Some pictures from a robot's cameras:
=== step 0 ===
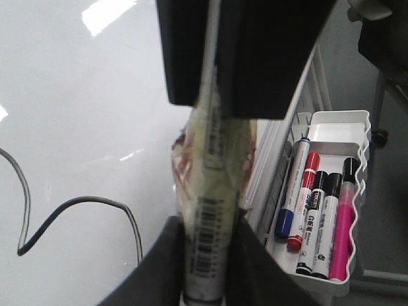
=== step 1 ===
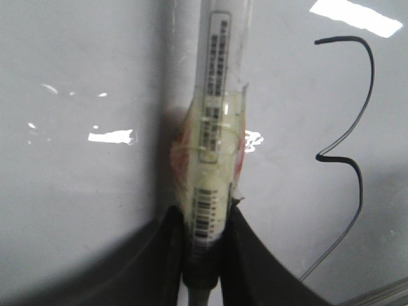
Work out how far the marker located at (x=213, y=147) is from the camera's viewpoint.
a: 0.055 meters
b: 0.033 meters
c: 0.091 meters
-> c
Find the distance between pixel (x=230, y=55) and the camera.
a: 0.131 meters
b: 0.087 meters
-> b
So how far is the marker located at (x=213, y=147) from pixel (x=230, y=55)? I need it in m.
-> 0.026 meters.
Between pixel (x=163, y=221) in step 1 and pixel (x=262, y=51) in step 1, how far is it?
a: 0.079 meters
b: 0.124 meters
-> a
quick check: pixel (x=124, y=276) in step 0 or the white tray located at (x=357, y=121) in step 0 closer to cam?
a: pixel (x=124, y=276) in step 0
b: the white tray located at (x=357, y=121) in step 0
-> a
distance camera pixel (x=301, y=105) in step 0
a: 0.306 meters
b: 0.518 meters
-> b
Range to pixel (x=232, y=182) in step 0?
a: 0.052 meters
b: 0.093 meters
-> b
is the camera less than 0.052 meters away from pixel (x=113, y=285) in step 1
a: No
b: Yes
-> a
